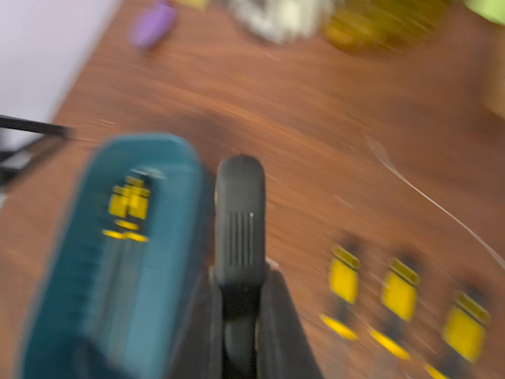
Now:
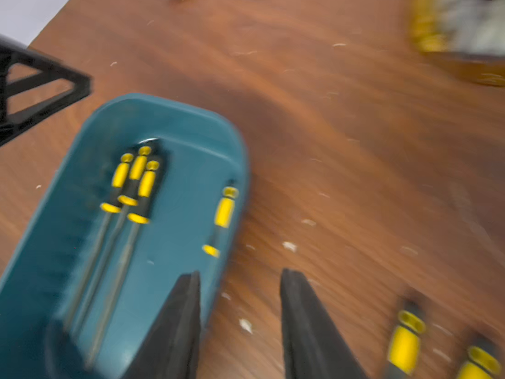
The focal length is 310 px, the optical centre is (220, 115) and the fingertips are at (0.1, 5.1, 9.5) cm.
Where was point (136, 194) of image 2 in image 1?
[133, 218]
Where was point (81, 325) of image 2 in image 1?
[104, 336]
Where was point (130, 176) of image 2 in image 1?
[129, 205]
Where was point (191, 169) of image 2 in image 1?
[174, 187]
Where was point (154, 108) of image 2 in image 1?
[132, 145]
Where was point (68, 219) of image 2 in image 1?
[80, 249]
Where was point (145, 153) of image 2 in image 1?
[132, 183]
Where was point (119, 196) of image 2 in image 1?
[117, 222]
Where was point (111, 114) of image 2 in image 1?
[103, 159]
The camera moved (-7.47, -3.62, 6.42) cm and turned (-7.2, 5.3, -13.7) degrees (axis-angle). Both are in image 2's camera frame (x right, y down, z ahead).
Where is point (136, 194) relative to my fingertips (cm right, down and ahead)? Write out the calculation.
Match in image 1: (133, 218)
Lens distortion: small
With the camera's turn undone = (133, 218) rotated by (7.2, -5.3, 13.7) degrees = (87, 153)
Parallax in x = 87 - 136 = -49 px
Pixels from centre = 87 - 220 = -133 px
Depth = (focal length * move right - pixels from centre * move ahead) / parallax = (310 * (-7.47) - (-133) * 6.42) / (-49) = (-2315.7 - (-853.86)) / (-49) = -1461.84 / (-49) = 29.8 cm
Right of the camera ~ -8.1 cm
Down from the camera ~ 7.2 cm
From the fingertips = (right, down, depth) - fingertips = (-8.1, 7.2, 29.8) - (0.1, 5.1, 9.5) = (-8.2, 2.1, 20.3) cm
Between the fingers? no
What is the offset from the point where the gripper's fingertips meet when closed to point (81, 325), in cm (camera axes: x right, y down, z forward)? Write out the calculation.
Match in image 1: (104, 336)
Lens distortion: small
With the camera's turn undone = (104, 336) rotated by (7.2, -5.3, 13.7) degrees = (36, 255)
Parallax in y = 255 - 325 = -70 px
Pixels from centre = 255 - 115 = 140 px
Depth = (focal length * move down - pixels from centre * move ahead) / parallax = (310 * (-3.62) - 140 * 6.42) / (-70) = (-1122.2 - 898.8) / (-70) = -2021 / (-70) = 28.9 cm
Right of the camera ~ -13.1 cm
Down from the camera ~ 18.4 cm
From the fingertips = (right, down, depth) - fingertips = (-13.1, 18.4, 28.9) - (0.1, 5.1, 9.5) = (-13.2, 13.3, 19.4) cm
Between the fingers? no
